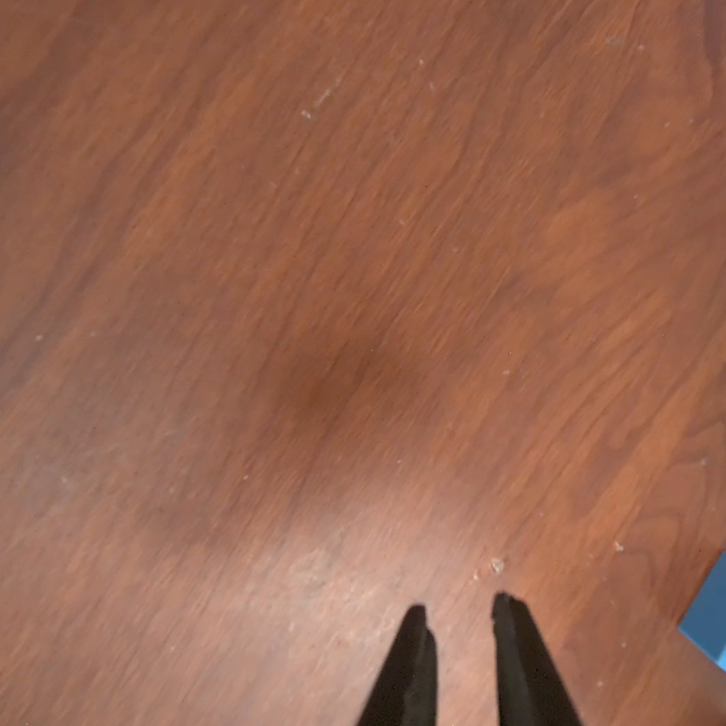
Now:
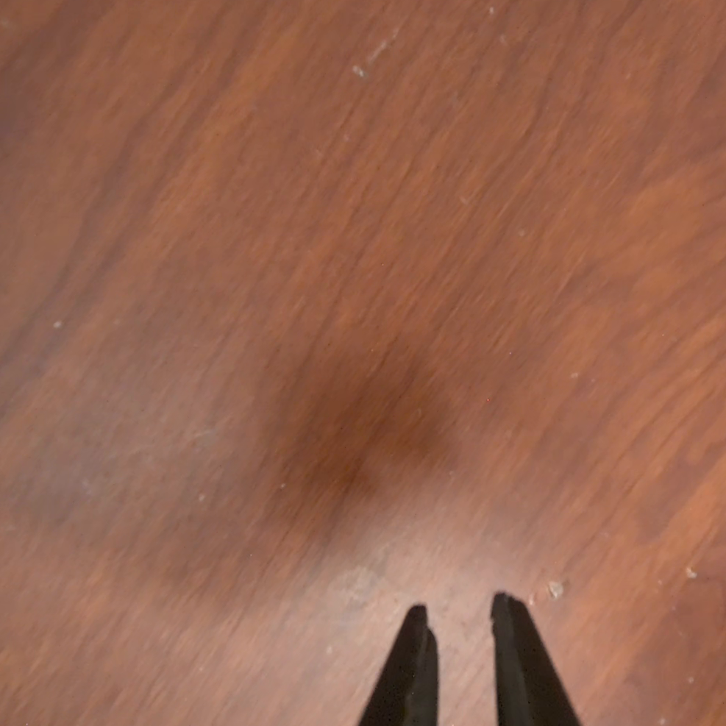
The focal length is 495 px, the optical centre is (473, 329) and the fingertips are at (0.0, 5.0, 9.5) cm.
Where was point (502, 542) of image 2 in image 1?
[447, 523]
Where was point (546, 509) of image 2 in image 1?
[485, 492]
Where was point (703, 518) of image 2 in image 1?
[627, 496]
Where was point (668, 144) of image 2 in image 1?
[580, 172]
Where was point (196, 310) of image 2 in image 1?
[165, 322]
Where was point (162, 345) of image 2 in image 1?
[134, 354]
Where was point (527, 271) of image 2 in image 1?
[461, 282]
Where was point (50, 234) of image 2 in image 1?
[32, 258]
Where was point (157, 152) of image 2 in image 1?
[128, 186]
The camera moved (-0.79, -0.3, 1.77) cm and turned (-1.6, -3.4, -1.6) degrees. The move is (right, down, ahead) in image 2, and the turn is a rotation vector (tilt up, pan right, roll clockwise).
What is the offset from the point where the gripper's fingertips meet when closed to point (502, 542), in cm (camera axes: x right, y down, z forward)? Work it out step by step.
Match in image 1: (447, 523)
Lens distortion: small
Corrected for the turn = (447, 523) rotated by (1.6, 3.4, 1.6) degrees = (471, 507)
Parallax in y = 507 - 542 = -35 px
Pixels from centre = 507 - 329 = 178 px
Depth = (focal length * move down - pixels from centre * move ahead) / parallax = (495 * (-0.3) - 178 * 1.77) / (-35) = (-148.5 - 315.06) / (-35) = -463.56 / (-35) = 13.2 cm
Right of the camera ≈ 0.8 cm
Down from the camera ≈ 5.3 cm
From the fingertips = (right, down, depth) - fingertips = (0.8, 5.3, 13.2) - (0.0, 5.0, 9.5) = (0.8, 0.3, 3.7) cm
Between the fingers? no
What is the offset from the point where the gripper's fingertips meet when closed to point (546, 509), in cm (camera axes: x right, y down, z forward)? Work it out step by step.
Match in image 1: (485, 492)
Lens distortion: small
Corrected for the turn = (485, 492) rotated by (1.6, 3.4, 1.6) degrees = (510, 478)
Parallax in x = 510 - 546 = -36 px
Pixels from centre = 510 - 473 = 37 px
Depth = (focal length * move right - pixels from centre * move ahead) / parallax = (495 * (-0.79) - 37 * 1.77) / (-36) = (-391.05 - 65.49) / (-36) = -456.54 / (-36) = 12.7 cm
Right of the camera ≈ 1.9 cm
Down from the camera ≈ 4.3 cm
From the fingertips = (right, down, depth) - fingertips = (1.9, 4.3, 12.7) - (0.0, 5.0, 9.5) = (1.9, -0.7, 3.2) cm
Between the fingers? no
